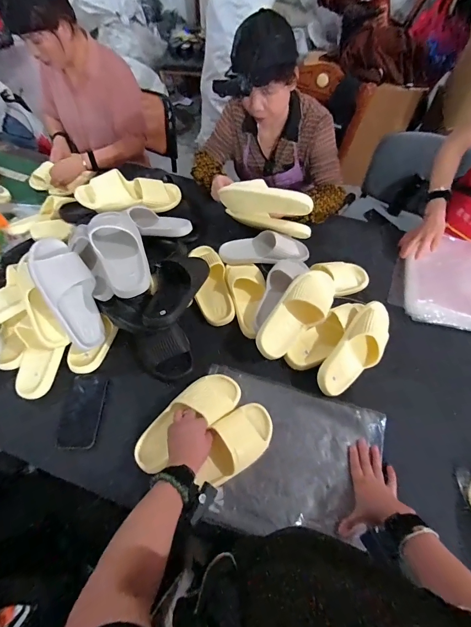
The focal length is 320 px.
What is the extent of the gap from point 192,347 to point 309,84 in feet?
4.093

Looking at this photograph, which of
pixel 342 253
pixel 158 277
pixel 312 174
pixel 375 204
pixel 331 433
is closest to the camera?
pixel 331 433

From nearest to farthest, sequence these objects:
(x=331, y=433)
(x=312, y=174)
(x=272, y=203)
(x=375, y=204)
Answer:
(x=331, y=433) < (x=272, y=203) < (x=312, y=174) < (x=375, y=204)

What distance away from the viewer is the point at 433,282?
0.859m

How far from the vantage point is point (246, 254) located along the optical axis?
3.061ft

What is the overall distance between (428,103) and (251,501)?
8.800 ft

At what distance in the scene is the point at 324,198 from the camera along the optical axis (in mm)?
1010

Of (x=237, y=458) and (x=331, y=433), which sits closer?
(x=237, y=458)

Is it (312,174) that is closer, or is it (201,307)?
(201,307)

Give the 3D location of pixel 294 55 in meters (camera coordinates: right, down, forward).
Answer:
(0.161, -0.703, 0.861)

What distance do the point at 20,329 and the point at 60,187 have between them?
0.756 metres

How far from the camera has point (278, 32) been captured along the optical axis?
32.62 inches

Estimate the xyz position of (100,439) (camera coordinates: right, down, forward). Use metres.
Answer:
(-0.290, 0.271, 0.681)

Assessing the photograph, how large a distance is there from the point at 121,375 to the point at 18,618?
1.929 feet

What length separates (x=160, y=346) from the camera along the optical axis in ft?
2.354

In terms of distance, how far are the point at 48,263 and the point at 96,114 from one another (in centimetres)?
87.5

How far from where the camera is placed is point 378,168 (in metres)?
1.457

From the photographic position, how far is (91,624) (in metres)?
0.313

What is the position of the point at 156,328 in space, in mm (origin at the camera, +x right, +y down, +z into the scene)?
(-178, 33, 711)

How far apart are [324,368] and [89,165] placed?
1158mm

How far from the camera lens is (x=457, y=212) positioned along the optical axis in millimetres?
949

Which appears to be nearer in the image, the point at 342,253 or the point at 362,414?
the point at 362,414

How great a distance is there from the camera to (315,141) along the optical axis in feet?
3.250
